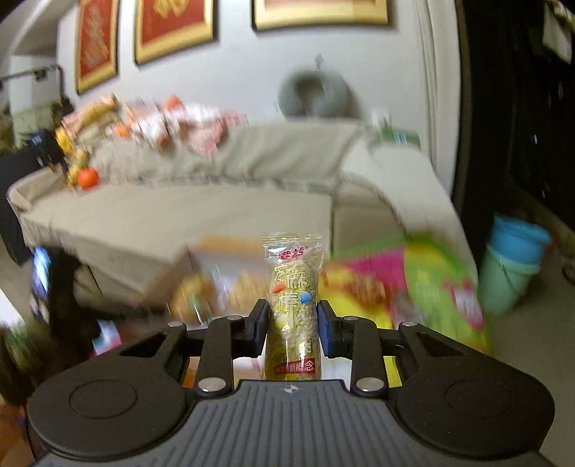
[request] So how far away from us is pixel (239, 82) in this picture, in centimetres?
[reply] 126.2 centimetres
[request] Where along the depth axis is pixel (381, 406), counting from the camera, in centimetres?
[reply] 4.9 centimetres
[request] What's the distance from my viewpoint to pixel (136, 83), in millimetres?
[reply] 1398 millimetres
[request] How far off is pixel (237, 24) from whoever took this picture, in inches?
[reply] 43.0 inches
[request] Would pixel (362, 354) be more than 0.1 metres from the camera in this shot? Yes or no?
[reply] no
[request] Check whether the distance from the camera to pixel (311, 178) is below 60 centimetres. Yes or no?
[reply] no
